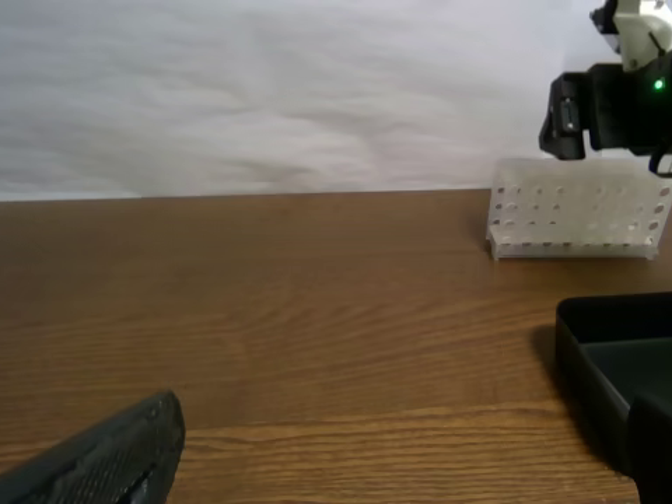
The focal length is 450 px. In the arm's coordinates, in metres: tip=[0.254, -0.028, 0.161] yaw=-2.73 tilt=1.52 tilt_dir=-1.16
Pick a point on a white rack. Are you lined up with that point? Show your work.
White rack: pixel (583, 209)
Going straight down, the gripper lands: below the picture
Error right in the picture: about 0.179 m
Error up in the picture: about 0.363 m
Picture right, in the arm's axes = (cos(yaw), sin(yaw)) = (cos(-2.73), sin(-2.73)) = (-0.916, -0.400)
Picture up, in the arm's axes = (-sin(yaw), cos(yaw)) = (0.400, -0.916)
Move = error right * picture right + error up * picture up = 0.179 * (-0.916, -0.400) + 0.363 * (0.400, -0.916) = (-0.019, -0.404) m
Target = tip + move = (0.254, -0.028) + (-0.019, -0.404) = (0.235, -0.432) m
Distance to move = sqrt((-0.019)^2 + (-0.404)^2) = 0.404 m
Lined up (within 0.02 m)? 0.404 >= 0.02, so no
